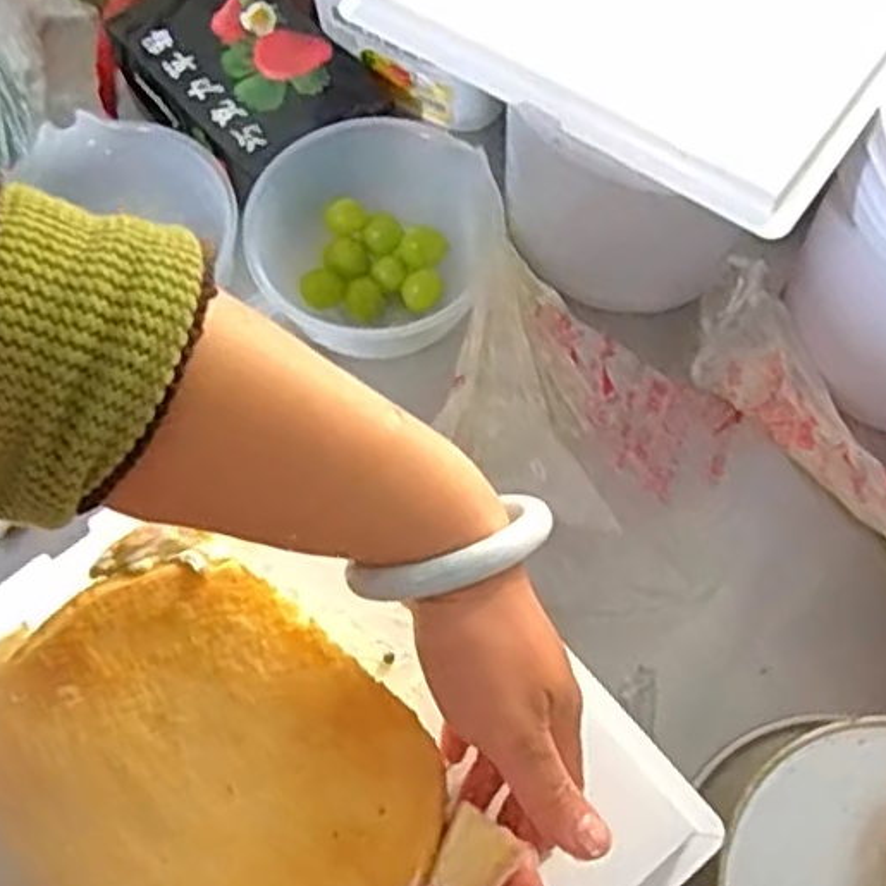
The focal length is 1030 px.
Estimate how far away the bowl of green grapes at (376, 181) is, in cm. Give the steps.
Edge pixels: (241, 233), (505, 233)
Actual size ≈ 17.3 cm
Apparent size = 505 - 241 = 264 px
Depth = focal length · actual size / apparent size = 1030 · 17.3 / 264 = 67.5 cm
